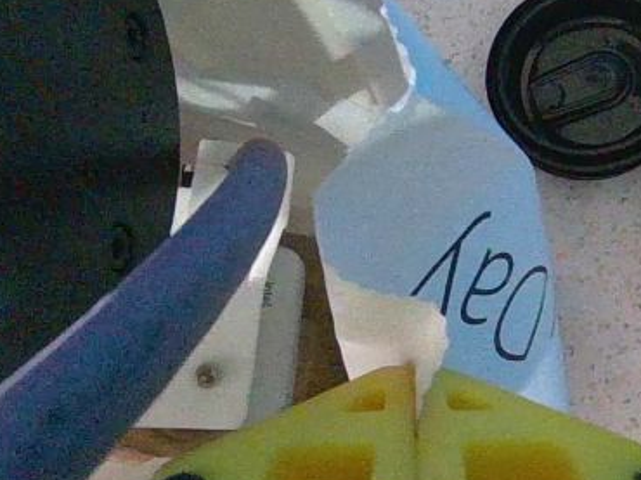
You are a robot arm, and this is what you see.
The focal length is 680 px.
The black lid at x=595, y=63 sits toward which compass direction, west or east, if this photo was taken with the camera level and looking south?
West
Which way, right or left, would I slide the gripper in a photo edit to move it away from the black lid at x=595, y=63?
Left
